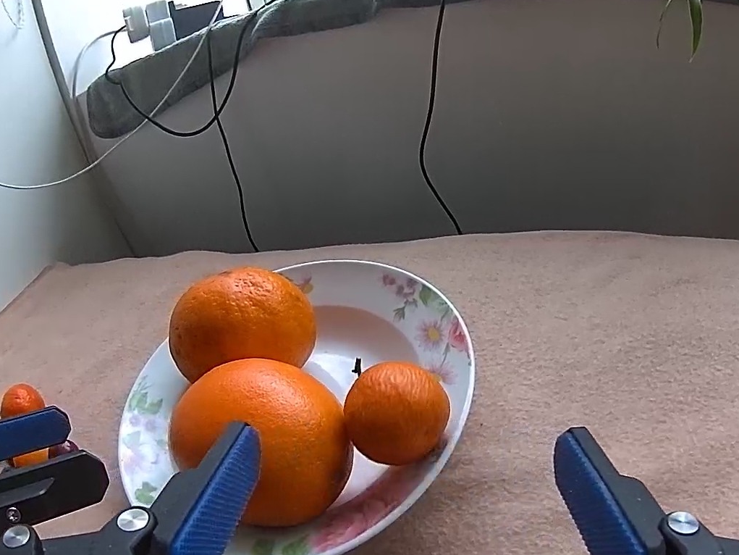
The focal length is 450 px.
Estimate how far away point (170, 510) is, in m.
0.074
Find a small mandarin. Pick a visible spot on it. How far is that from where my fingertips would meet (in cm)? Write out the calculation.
Where the fingertips would meet: at (407, 434), depth ≈ 12.9 cm
Small mandarin: at (398, 411), depth ≈ 14.5 cm
Ahead = object depth - fingertip depth = 14.5 - 12.9 = 1.6 cm
Right of the fingertips ≈ -0.3 cm
Down from the fingertips ≈ -0.4 cm
Distance = √(ahead² + right² + down²) = √(1.6² + (-0.3)² + (-0.4)²) = 1.7 cm
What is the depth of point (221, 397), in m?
0.145
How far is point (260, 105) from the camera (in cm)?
40.6
